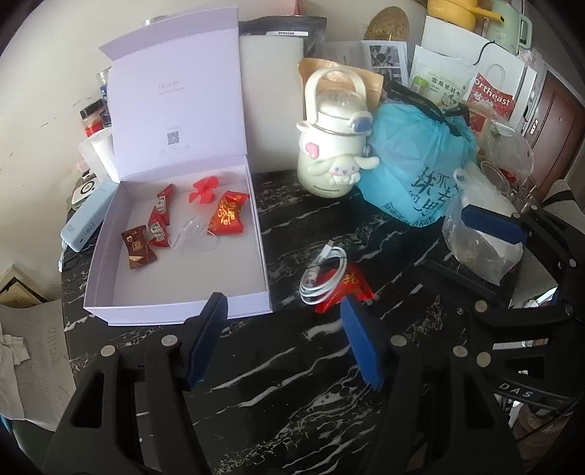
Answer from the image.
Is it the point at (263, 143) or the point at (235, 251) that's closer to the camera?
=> That would be the point at (235, 251).
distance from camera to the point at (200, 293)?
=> 253 millimetres, roughly.
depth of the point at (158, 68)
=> Somewhere near 238 millimetres.
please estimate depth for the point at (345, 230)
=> I'd estimate 321 millimetres.
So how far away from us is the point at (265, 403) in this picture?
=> Its depth is about 184 millimetres.
